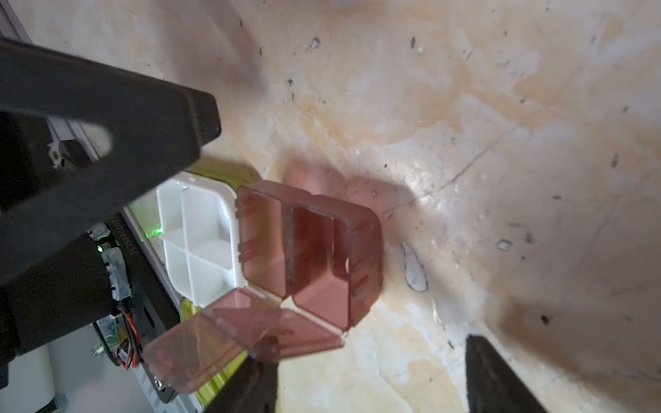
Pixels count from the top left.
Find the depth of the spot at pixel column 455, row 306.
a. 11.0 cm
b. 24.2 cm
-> a.
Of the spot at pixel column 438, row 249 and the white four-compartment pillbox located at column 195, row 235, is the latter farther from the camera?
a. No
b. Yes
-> b.
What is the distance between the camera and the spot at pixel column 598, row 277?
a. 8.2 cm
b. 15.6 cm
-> a.
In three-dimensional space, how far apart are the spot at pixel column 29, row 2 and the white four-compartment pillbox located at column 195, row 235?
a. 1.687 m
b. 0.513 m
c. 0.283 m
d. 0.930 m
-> c.
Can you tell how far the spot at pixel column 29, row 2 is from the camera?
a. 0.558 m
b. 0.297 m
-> b.
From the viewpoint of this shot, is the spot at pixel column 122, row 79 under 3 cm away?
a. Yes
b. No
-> b.
